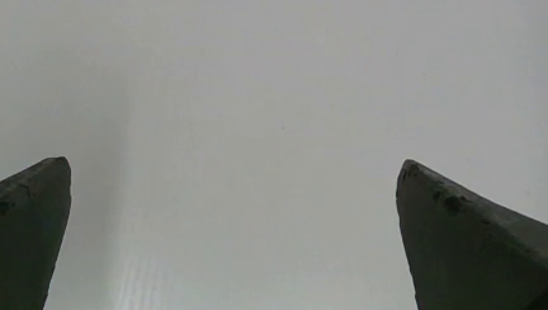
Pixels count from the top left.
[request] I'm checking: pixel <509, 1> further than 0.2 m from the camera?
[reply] Yep.
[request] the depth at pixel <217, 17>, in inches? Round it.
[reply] 14 in or so.
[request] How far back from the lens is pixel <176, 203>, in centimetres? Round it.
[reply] The depth is 32 cm.
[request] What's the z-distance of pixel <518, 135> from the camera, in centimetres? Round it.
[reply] Estimated at 47 cm.
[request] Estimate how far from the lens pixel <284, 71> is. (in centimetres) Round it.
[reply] Approximately 37 cm.
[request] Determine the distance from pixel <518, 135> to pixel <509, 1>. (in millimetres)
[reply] They're about 129 mm apart.
